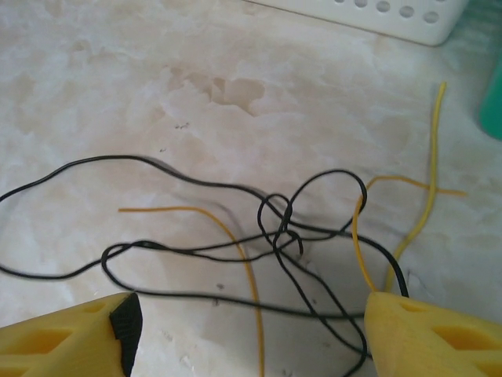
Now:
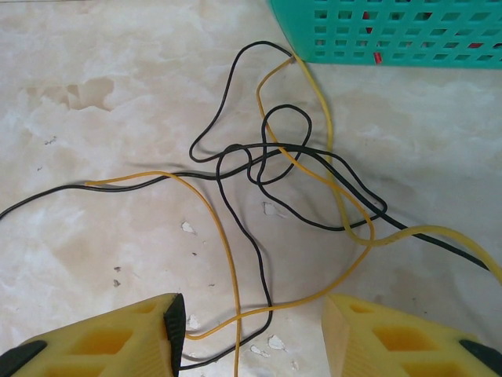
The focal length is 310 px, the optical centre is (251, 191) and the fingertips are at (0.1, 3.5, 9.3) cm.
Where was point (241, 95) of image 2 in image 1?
[404, 146]
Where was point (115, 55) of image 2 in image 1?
[273, 63]
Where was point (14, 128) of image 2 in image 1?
[148, 101]
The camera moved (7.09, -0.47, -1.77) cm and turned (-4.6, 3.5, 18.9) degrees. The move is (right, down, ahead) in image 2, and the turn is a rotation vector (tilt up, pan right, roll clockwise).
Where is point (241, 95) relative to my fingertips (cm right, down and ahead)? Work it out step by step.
Same point in image 1: (404, 146)
Lens distortion: small
Without the rotation = (404, 146) rotated by (4.6, -3.5, -18.9) degrees = (358, 78)
Shift in x = 358 − 241 = 117 px
Pixels from centre = 358 − 251 = 107 px
Depth = (focal length × move right − pixels from centre × move ahead) / shift = (310 × 7.09 − 107 × (-1.77)) / 117 = (2197.9 − (-189.39)) / 117 = 2387.29 / 117 = 20.4 cm
Right of the camera = (x − centre x) × depth / focal length = (241 − 251) × 20.4 / 310 = -0.7 cm
Down from the camera = (y − centre y) × depth / focal length = (95 − 191) × 20.4 / 310 = -6.3 cm
From the fingertips = (right, down, depth) − fingertips = (-0.7, -6.3, 20.4) − (0.1, 3.5, 9.3) = (-0.8, -9.8, 11.1) cm
Would the fingertips close on that exact spot? no
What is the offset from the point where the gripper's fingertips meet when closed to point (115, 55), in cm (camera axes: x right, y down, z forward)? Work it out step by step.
Same point in image 1: (273, 63)
Lens distortion: small
Without the rotation = (273, 63) rotated by (4.6, -3.5, -18.9) degrees = (206, 36)
Shift in x = 206 − 115 = 91 px
Pixels from centre = 206 − 251 = -45 px
Depth = (focal length × move right − pixels from centre × move ahead) / shift = (310 × 7.09 − (-45) × (-1.77)) / 91 = (2197.9 − 79.65) / 91 = 2118.25 / 91 = 23.3 cm
Right of the camera ≈ -10.3 cm
Down from the camera ≈ -10.4 cm
From the fingertips = (right, down, depth) − fingertips = (-10.3, -10.4, 23.3) − (0.1, 3.5, 9.3) = (-10.4, -13.9, 14.0) cm
Would the fingertips close on that exact spot? no
